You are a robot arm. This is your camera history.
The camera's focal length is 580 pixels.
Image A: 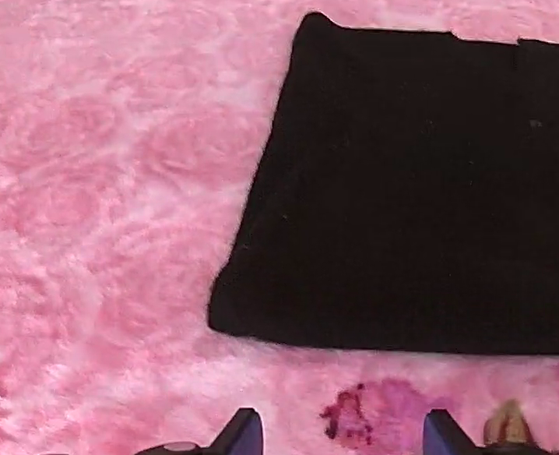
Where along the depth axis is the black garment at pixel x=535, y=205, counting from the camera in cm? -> 35.0cm
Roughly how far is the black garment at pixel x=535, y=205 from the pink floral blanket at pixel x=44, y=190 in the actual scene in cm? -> 35.1cm
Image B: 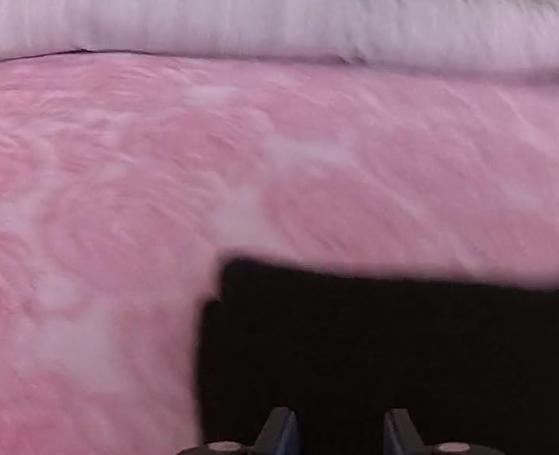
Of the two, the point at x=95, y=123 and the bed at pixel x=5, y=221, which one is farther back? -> The point at x=95, y=123
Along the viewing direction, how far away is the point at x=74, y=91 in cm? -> 53.5cm
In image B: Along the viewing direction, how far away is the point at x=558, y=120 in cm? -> 67.6cm
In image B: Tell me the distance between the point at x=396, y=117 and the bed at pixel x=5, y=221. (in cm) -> 39.4cm
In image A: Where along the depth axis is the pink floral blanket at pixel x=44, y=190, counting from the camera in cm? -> 41.9cm
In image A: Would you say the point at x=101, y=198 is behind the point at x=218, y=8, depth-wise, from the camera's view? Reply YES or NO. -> NO
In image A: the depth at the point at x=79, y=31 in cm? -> 70.7cm
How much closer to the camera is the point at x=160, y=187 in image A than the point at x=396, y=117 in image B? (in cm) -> 17.6cm
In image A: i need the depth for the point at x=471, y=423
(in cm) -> 24.9cm
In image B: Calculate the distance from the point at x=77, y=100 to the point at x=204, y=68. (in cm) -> 15.5cm
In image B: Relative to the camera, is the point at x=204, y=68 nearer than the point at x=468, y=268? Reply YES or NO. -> NO
